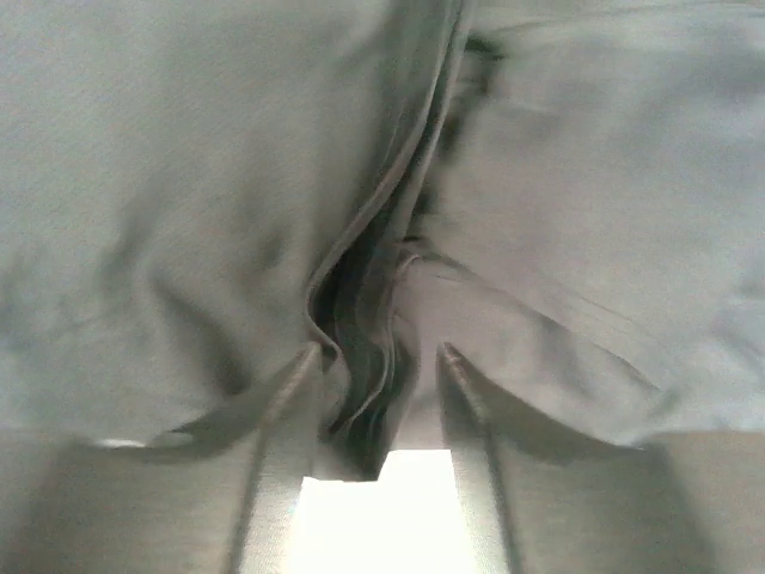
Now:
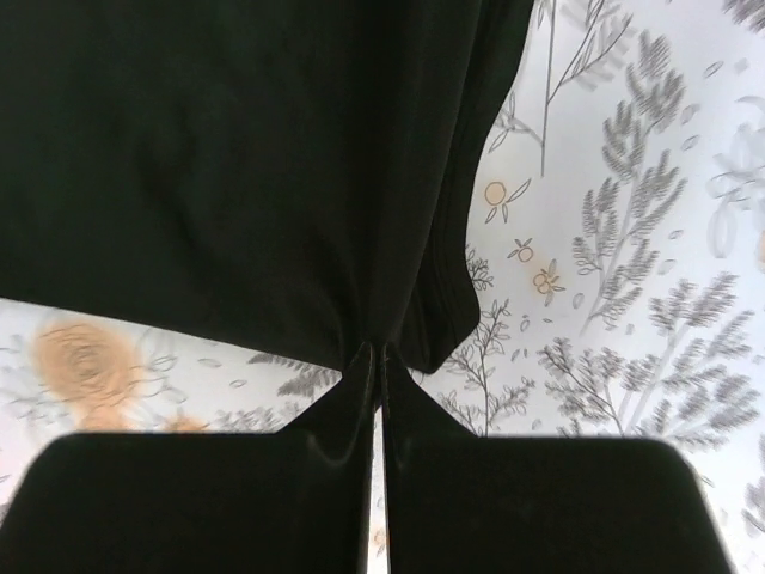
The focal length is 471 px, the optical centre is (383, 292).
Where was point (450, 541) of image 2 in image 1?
on the gripper
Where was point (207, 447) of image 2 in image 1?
on the gripper
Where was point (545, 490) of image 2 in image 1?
on the gripper
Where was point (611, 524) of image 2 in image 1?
on the gripper
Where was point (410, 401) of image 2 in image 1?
on the gripper
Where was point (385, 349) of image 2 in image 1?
on the gripper
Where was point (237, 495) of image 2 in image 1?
on the gripper
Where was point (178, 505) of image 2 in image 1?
on the gripper
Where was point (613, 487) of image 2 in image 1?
on the gripper
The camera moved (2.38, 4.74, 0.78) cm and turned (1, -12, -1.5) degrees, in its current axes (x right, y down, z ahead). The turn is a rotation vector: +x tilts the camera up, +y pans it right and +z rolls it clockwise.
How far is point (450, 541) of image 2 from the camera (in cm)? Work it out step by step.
In image 1: it moves with the camera, so can't triangulate
Depth by eye ≈ 3.0 cm
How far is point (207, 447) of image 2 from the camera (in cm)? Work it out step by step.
In image 1: it moves with the camera, so can't triangulate
Depth by eye ≈ 3.4 cm
